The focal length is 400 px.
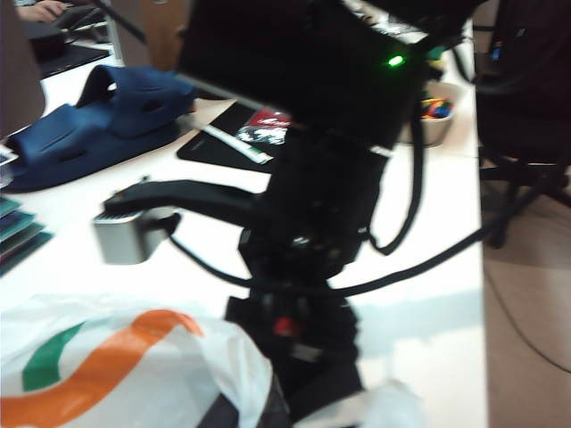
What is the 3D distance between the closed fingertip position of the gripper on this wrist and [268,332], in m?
0.06

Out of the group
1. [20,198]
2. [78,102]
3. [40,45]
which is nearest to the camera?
[20,198]

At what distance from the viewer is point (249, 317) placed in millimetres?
164

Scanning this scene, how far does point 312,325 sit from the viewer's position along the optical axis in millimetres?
156

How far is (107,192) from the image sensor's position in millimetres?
539

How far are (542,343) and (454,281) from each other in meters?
1.01

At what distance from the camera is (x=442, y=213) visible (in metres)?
0.50

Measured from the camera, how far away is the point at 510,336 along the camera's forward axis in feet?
3.96

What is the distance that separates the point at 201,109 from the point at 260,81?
635 mm

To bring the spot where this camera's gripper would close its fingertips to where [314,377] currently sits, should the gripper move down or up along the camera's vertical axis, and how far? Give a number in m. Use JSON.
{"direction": "down", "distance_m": 0.033}

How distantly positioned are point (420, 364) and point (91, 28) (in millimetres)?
1355

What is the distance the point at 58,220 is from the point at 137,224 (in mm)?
370

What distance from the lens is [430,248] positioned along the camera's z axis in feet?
1.46

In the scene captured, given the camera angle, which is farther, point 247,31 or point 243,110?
point 243,110

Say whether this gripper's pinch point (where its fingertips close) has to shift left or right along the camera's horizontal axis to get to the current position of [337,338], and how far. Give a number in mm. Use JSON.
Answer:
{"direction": "right", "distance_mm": 26}

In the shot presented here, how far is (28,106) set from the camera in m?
0.65

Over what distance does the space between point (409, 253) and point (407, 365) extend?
0.455 feet

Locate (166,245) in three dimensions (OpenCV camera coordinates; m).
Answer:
(-0.141, 0.034, 0.451)

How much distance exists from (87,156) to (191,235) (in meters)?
0.22

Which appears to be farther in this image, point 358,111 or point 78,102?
point 78,102

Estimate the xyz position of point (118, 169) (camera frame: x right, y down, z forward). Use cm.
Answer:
(-25.2, -6.5, 58.5)

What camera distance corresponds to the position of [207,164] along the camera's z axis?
59.6cm

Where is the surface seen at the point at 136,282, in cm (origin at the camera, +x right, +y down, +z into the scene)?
(-15.7, 6.7, 40.7)

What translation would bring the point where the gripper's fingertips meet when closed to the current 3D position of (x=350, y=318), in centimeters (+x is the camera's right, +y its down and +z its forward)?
(3.2, 0.3, 6.6)

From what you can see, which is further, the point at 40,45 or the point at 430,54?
the point at 40,45

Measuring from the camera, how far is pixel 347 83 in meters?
0.17

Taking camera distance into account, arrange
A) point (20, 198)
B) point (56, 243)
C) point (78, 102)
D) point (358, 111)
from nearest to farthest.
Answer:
point (358, 111) < point (56, 243) < point (20, 198) < point (78, 102)
